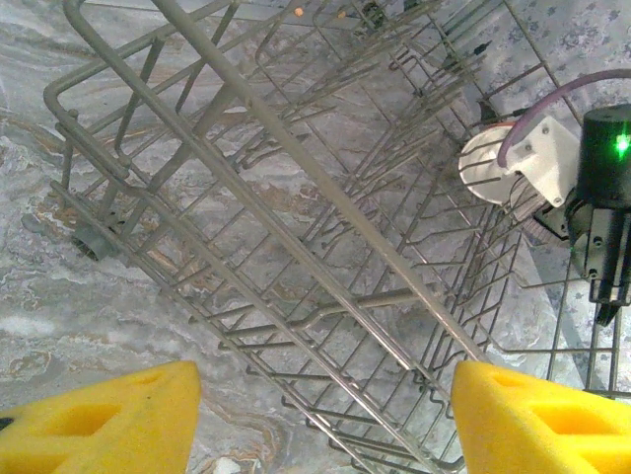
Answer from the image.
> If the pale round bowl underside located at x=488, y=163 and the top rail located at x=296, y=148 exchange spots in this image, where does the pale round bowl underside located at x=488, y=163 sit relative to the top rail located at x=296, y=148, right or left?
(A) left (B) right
A
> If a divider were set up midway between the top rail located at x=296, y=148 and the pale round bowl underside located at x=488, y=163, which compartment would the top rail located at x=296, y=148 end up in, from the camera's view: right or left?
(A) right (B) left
B
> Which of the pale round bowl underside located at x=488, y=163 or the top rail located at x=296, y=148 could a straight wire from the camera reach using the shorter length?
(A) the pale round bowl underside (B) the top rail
B
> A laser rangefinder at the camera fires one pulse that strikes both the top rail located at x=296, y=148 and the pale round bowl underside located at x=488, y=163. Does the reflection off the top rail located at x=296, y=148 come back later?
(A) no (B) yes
A
